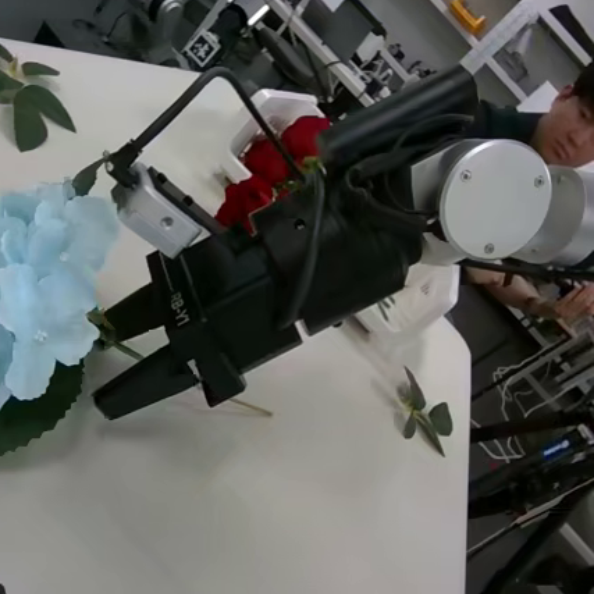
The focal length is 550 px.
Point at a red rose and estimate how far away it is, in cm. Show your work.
Position in the image: (263, 157)
Opposite edges: (251, 147), (284, 180)
Size in pixels = sqrt((284 - 251)**2 + (180 - 147)**2) = 47 px
Real size ~ 6.4 cm
Depth = focal length * real size / size in pixels = 550 * 6.4 / 47 = 74.9 cm
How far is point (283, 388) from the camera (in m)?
0.518
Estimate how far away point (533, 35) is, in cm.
451.9
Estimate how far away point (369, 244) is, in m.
0.311
